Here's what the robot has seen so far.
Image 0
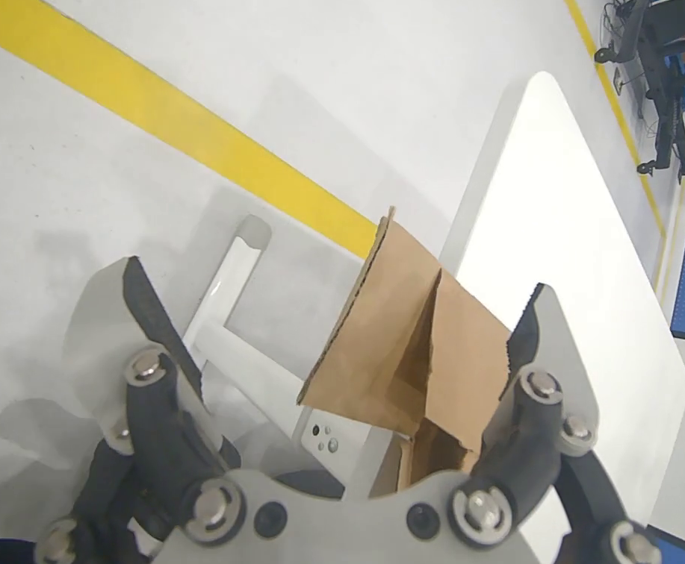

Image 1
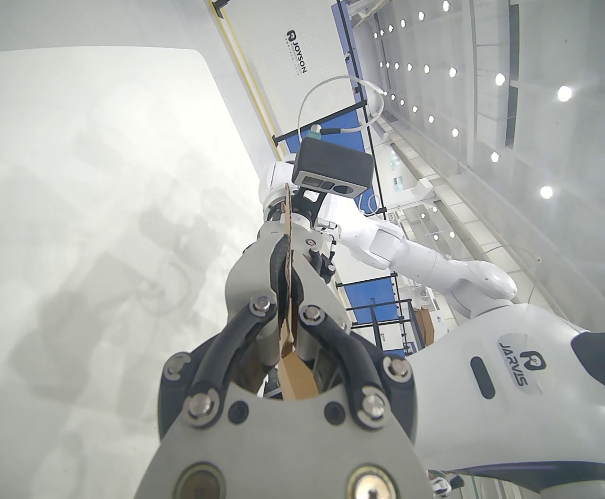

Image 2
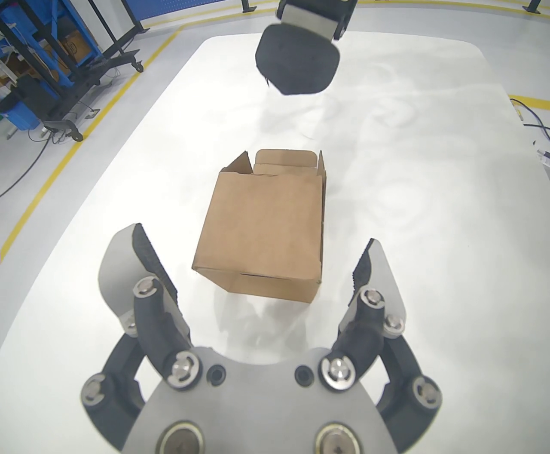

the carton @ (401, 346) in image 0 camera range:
6.2in
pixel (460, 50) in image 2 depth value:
13.4in
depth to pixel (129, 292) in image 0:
3.6in
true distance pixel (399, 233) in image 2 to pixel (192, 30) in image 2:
125.8in
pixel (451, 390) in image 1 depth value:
15.2in
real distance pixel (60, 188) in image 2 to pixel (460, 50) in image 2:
79.2in
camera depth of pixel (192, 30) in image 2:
87.0in
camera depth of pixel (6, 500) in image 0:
21.3in
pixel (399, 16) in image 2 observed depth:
65.7in
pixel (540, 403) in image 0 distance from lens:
3.1in
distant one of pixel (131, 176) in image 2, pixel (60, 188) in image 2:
pixel (60, 188) in image 2
